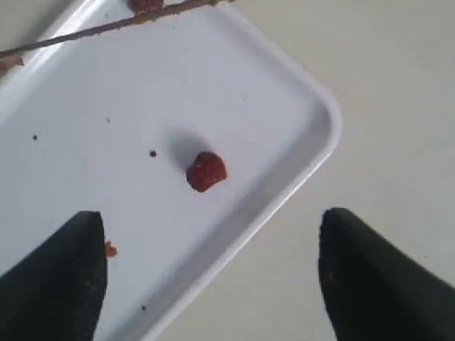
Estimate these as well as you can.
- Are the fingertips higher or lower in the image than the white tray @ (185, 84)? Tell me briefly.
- The fingertips are lower in the image.
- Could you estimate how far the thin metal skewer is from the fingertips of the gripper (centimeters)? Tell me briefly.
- My estimate: 22.8 cm.
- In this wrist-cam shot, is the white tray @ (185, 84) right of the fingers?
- No
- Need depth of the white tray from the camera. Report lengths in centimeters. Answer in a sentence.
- The white tray sits about 31.9 cm away.
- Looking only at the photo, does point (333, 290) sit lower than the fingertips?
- Yes.
